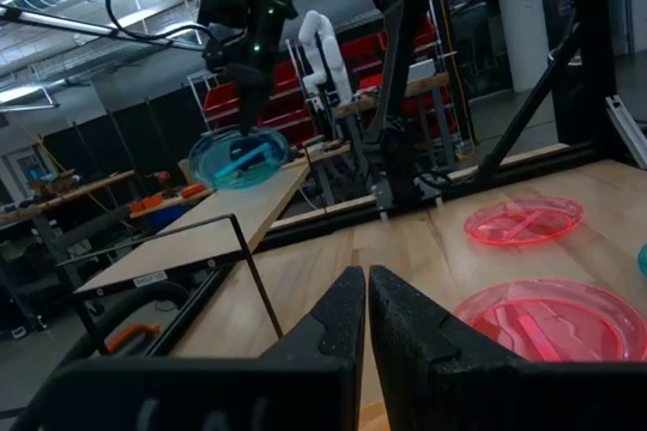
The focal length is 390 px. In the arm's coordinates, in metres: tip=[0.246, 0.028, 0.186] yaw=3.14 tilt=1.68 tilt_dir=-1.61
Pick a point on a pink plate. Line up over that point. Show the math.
Pink plate: at (558, 321)
Going straight down, the gripper lands: below the picture
Gap right in the picture ≈ 0.147 m
Gap up in the picture ≈ 0.221 m
Picture right, in the arm's axes = (cos(yaw), sin(yaw)) = (cos(3.14), sin(3.14)) = (-1.000, 0.002)
Picture up, in the arm's axes = (-sin(yaw), cos(yaw)) = (-0.002, -1.000)
Move = gap right × picture right + gap up × picture up = 0.147 × (-1.000, 0.002) + 0.221 × (-0.002, -1.000) = (-0.147, -0.221) m
Goal = tip + move = (0.246, 0.028) + (-0.147, -0.221) = (0.099, -0.193) m
Length of the move = √((-0.147)² + (-0.221)²) = 0.265 m
Lined up already (within 0.02 m)? 0.265 ≥ 0.02, so no
